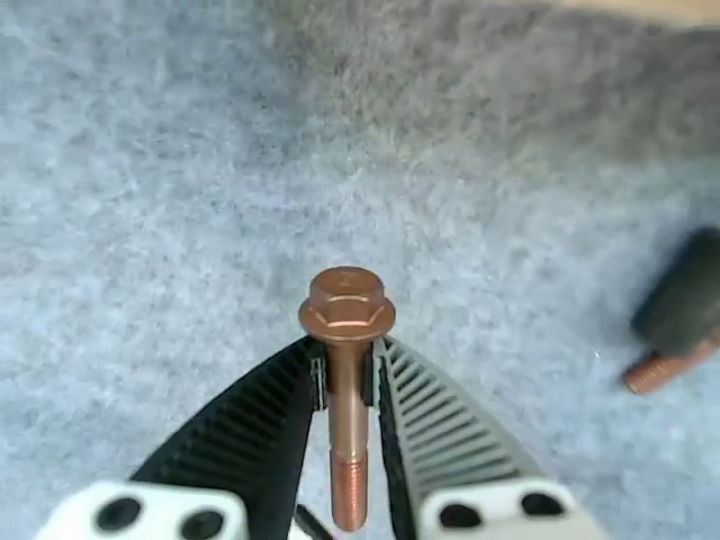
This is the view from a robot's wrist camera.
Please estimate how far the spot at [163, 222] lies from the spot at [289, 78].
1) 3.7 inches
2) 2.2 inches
2

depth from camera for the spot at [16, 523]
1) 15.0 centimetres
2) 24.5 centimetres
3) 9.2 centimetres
2

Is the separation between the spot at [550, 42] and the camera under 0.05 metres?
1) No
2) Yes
1

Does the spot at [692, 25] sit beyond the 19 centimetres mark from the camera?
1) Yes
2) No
2

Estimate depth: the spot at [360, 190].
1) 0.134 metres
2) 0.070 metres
1

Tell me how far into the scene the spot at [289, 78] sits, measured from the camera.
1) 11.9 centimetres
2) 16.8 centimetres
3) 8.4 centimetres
1

